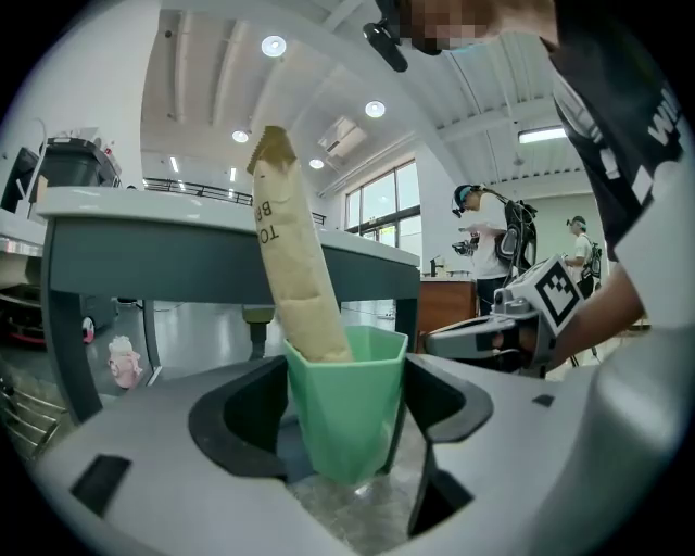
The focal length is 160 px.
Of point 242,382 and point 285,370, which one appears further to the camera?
point 285,370

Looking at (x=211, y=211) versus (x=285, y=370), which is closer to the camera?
(x=285, y=370)

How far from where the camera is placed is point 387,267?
322mm

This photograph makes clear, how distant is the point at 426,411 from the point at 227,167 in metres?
7.377

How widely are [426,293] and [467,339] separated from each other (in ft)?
3.320

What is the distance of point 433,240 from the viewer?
12.007 ft

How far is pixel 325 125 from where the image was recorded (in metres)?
4.158

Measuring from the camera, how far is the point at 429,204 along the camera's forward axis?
146.75 inches

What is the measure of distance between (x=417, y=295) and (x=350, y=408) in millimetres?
371

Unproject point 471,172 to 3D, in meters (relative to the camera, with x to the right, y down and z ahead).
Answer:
(2.426, -2.062, 2.407)

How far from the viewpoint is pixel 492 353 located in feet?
0.418

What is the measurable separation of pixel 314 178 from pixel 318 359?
7.610 metres

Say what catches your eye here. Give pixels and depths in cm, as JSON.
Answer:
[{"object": "tan paper packet", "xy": [292, 261], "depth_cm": 8.9}, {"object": "green cup", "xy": [345, 408], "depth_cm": 7.9}]

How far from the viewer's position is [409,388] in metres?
0.092

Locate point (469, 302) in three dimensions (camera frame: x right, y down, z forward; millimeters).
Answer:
(740, 150, 852)

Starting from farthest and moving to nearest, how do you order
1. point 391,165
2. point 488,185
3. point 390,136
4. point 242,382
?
point 391,165
point 390,136
point 488,185
point 242,382

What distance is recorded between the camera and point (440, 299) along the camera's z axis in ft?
3.257

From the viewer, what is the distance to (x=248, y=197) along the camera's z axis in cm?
522.0
